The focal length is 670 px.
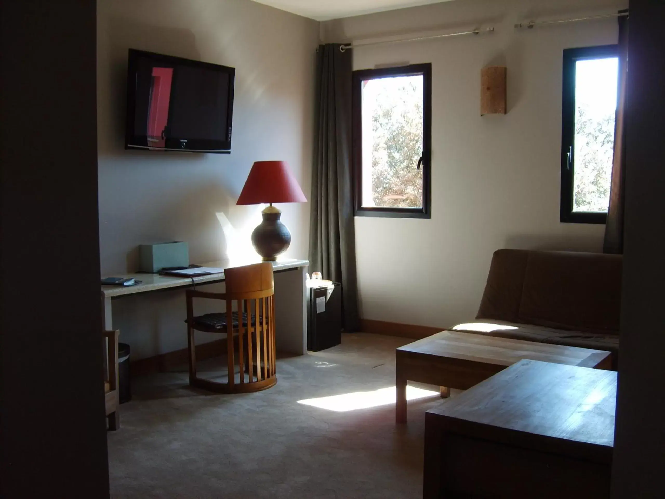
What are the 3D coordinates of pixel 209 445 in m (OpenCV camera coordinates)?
(-0.57, 0.91, 3.14)

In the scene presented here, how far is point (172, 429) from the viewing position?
3363 millimetres

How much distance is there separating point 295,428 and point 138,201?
1.76 metres

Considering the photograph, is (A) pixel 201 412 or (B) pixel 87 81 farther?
(A) pixel 201 412

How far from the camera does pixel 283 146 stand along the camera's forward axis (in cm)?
530

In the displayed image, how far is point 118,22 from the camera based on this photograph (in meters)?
3.98

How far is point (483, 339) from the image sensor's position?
3.69 metres

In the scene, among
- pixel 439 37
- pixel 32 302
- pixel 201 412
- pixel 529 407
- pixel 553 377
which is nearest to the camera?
pixel 32 302

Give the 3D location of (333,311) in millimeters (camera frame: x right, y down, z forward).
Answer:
(11, 467, 5098)

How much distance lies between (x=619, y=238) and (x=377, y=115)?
216cm

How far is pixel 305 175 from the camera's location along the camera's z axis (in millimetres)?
5578

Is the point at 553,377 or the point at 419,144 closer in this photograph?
the point at 553,377

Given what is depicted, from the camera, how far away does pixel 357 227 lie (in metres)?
5.56

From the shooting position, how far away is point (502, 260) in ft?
14.8

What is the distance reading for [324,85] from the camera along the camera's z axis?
216 inches

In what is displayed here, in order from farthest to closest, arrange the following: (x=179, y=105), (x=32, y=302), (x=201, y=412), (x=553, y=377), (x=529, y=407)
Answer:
(x=179, y=105) → (x=201, y=412) → (x=553, y=377) → (x=529, y=407) → (x=32, y=302)

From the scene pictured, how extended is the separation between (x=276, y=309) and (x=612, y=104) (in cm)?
269

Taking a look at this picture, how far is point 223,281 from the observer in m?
4.49

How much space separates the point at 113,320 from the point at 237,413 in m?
1.04

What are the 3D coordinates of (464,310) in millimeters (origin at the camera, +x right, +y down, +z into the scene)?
(990, 456, 5070)

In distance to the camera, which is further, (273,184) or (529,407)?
(273,184)

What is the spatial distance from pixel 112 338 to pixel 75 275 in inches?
88.2

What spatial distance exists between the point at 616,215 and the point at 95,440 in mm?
3862
